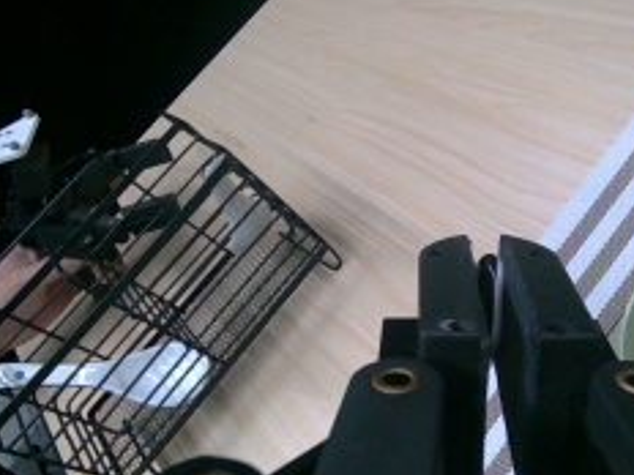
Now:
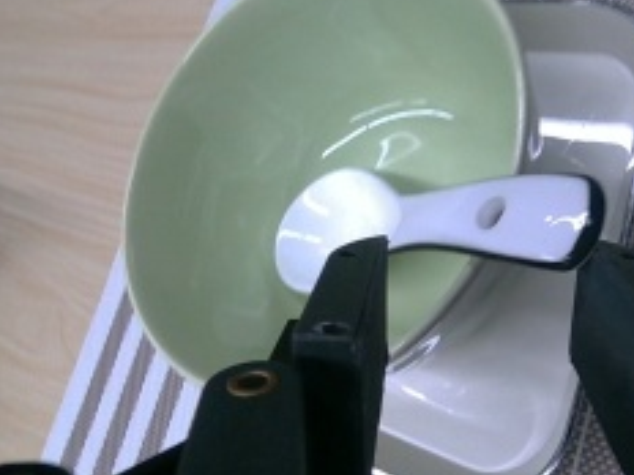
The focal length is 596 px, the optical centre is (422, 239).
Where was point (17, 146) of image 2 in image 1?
[397, 181]
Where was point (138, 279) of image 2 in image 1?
hidden
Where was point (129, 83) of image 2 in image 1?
[518, 175]
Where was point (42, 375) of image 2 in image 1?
hidden
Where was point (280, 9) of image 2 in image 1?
out of view
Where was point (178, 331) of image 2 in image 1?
out of view
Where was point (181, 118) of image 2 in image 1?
out of view
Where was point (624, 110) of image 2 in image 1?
out of view
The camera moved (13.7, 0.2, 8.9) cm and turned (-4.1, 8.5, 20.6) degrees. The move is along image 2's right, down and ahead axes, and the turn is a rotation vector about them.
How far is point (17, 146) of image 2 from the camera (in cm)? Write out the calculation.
In image 1: (397, 181)
Lens distortion: small
Without the rotation = (397, 181) rotated by (4.1, -8.5, -20.6) degrees = (281, 166)
Shift in x = 281 - 17 = 264 px
Pixels from centre = 281 - 422 = -141 px
Depth = (focal length * move right - pixels from centre * move ahead) / shift = (596 * 13.7 - (-141) * 8.9) / 264 = (8165.2 - (-1254.9)) / 264 = 9420.1 / 264 = 35.7 cm
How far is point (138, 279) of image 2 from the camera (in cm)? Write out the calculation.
In image 1: hidden, so can't triangulate
Estimated depth: about 16.4 cm
